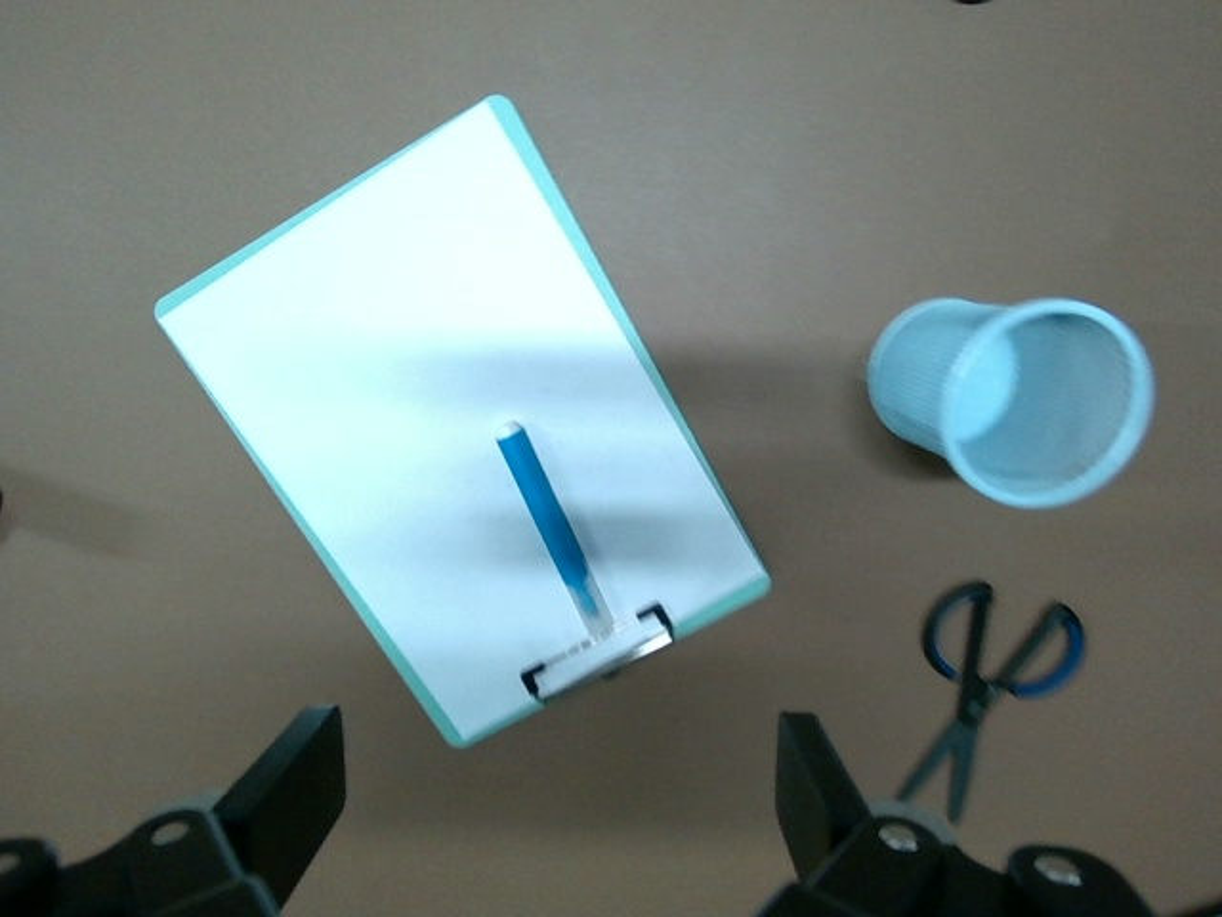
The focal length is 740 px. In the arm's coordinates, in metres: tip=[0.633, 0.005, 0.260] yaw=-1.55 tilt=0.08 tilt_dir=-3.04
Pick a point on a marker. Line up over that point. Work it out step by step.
Marker: at (548, 516)
Going straight down, the gripper lands at: (588, 476)
Gap right in the picture: about -0.022 m
Gap up in the picture: about -0.020 m
Picture right, in the arm's axes = (cos(yaw), sin(yaw)) = (cos(-1.55), sin(-1.55)) = (0.021, -1.000)
Picture up, in the arm's axes = (-sin(yaw), cos(yaw)) = (1.000, 0.021)
Move = gap right * picture right + gap up * picture up = -0.022 * (0.021, -1.000) + (-0.020) * (1.000, 0.021) = (-0.020, 0.022) m
Target = tip + move = (0.633, 0.005) + (-0.020, 0.022) = (0.613, 0.027) m
Distance to move = sqrt((-0.020)^2 + 0.022^2) = 0.030 m
Lined up before the move (within 0.02 m)? 0.030 >= 0.02, so no
